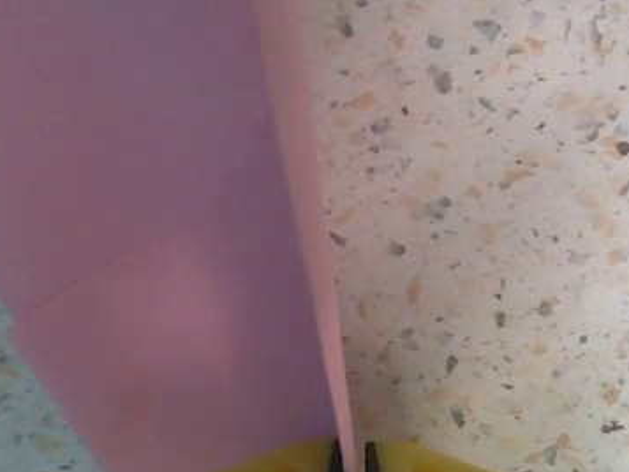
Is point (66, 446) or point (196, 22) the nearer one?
point (196, 22)

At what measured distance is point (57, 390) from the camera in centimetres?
11.6

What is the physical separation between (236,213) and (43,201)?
0.101 feet

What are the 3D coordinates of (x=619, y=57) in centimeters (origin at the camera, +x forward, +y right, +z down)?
(9.4, 4.3, -2.5)

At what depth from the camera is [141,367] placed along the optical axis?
4.27 inches

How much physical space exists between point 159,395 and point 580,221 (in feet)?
0.23

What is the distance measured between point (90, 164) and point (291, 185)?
0.100 ft

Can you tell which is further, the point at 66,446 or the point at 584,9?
the point at 66,446

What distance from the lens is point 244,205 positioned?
0.10 m

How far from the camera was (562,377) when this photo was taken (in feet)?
0.33

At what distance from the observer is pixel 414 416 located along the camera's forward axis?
0.345 ft

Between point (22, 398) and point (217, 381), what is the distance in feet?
0.12

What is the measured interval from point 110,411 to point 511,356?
64mm

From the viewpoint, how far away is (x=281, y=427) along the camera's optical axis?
0.351 ft

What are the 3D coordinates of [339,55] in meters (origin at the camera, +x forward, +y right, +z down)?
(0.102, 0.004, -0.027)

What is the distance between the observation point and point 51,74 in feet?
0.33

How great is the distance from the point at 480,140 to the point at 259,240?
0.116 ft

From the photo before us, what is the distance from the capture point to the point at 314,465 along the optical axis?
8.1 cm

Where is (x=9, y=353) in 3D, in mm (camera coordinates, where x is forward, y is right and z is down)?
(119, -52, 20)

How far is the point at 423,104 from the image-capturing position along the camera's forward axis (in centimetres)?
10.0
